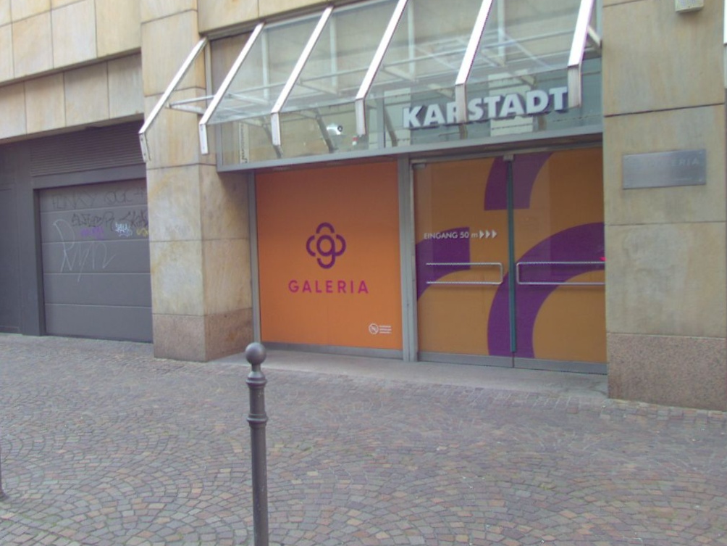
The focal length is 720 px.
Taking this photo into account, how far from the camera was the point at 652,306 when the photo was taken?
6477 mm

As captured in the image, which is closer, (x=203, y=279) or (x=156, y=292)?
(x=203, y=279)

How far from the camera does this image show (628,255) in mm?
6515

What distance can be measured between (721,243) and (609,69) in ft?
5.31

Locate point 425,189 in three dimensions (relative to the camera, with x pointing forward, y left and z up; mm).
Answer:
(8359, -661, 908)

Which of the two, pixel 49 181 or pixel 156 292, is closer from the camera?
pixel 156 292

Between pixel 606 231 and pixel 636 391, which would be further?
pixel 606 231

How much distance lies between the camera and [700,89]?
6.21m

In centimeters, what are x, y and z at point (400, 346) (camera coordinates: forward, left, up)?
(860, -39, -83)

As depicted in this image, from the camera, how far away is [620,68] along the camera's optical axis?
21.1 ft

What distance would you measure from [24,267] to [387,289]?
20.0 ft

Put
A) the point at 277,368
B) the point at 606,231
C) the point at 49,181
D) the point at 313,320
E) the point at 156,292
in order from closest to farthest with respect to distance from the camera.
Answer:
1. the point at 606,231
2. the point at 277,368
3. the point at 313,320
4. the point at 156,292
5. the point at 49,181

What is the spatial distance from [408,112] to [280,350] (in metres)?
3.47

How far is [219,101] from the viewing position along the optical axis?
8540 mm

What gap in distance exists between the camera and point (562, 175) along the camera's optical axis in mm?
7725

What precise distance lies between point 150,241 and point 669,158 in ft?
21.0

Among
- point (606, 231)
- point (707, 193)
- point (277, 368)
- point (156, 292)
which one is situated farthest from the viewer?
point (156, 292)

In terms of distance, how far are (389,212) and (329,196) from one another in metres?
0.81

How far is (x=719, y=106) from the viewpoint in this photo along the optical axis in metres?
6.17

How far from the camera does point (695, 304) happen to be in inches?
251

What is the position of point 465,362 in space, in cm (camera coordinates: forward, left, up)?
(828, -107, -96)

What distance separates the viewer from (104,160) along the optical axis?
32.5ft

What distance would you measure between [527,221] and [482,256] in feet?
1.92
